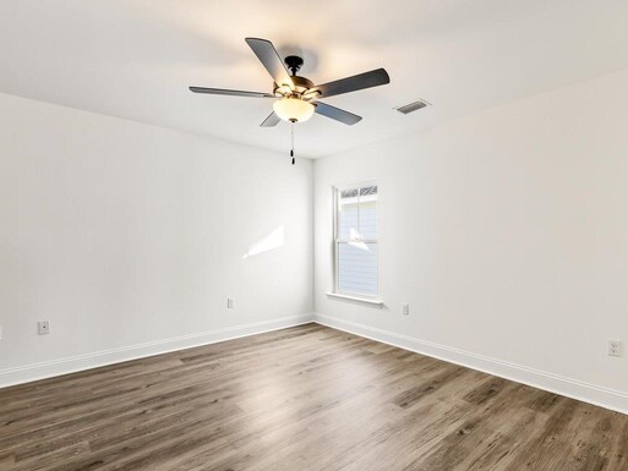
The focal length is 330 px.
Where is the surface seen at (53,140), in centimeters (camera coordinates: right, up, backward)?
(-248, 91, -339)

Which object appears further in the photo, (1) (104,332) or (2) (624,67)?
(1) (104,332)

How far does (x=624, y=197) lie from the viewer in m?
2.36

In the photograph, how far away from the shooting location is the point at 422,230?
12.3 ft

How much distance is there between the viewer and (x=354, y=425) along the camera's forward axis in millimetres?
2261

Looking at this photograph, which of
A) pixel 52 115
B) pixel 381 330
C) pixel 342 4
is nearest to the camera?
pixel 342 4

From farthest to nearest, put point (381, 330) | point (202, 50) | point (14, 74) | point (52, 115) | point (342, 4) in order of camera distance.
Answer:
point (381, 330) > point (52, 115) > point (14, 74) > point (202, 50) > point (342, 4)

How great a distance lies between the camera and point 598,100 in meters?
2.49

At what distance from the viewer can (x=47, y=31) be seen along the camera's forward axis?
221 cm

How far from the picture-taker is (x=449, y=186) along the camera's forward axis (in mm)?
3492

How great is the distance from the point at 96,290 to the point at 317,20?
3278 mm

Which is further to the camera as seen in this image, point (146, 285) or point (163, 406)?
point (146, 285)

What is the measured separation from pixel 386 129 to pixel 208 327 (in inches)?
127

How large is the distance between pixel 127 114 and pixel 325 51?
2.35 meters

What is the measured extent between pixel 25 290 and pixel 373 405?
10.7ft

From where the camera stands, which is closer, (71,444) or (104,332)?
(71,444)

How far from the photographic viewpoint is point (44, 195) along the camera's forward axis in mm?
3334

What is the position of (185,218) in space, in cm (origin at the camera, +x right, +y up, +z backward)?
(-152, 20, -410)

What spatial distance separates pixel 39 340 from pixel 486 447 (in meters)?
3.84

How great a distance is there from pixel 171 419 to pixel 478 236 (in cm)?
308

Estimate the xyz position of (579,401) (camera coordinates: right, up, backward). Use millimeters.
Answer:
(2119, -1327, -2476)

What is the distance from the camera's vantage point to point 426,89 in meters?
2.80

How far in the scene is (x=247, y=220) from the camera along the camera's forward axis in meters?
4.61
